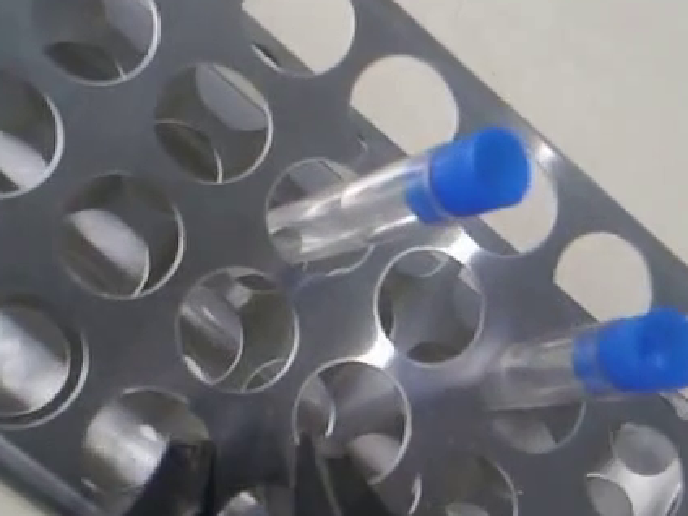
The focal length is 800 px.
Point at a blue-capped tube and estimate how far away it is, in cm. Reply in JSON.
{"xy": [477, 176], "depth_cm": 11.5}
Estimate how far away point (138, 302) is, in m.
0.133
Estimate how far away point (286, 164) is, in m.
0.143
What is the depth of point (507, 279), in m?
0.152
